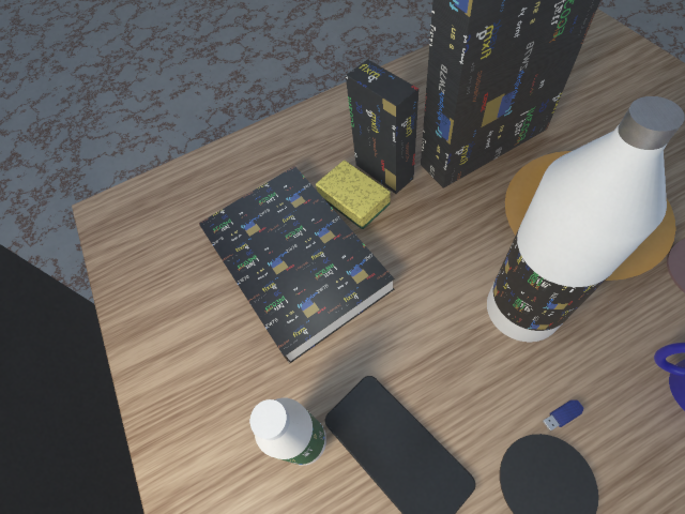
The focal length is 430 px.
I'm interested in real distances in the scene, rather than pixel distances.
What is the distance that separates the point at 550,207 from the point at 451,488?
30.1 cm

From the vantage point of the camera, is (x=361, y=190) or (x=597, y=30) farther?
(x=597, y=30)

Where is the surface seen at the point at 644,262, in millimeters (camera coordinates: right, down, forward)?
(374, 7, 527)

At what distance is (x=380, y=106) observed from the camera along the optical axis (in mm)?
514

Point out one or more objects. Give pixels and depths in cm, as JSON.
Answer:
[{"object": "book", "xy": [297, 261], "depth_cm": 56.0}, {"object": "sponge", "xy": [353, 194], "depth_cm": 60.5}, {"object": "box", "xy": [383, 124], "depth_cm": 53.5}, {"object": "bottle", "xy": [288, 432], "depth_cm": 35.9}]

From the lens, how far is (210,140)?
1675 mm

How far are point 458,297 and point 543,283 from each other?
0.537 ft

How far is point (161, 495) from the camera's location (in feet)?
1.545

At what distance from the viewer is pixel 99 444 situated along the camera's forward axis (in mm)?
687

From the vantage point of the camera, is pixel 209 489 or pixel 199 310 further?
pixel 199 310

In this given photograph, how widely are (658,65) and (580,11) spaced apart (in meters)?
0.335

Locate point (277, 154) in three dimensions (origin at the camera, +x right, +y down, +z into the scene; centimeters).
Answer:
(-10.6, -16.8, 70.0)

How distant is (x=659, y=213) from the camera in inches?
11.97

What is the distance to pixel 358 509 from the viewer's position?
0.444 meters

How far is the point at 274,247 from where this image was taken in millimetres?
574

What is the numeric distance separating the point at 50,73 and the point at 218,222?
201.9 centimetres

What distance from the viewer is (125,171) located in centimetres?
164.2
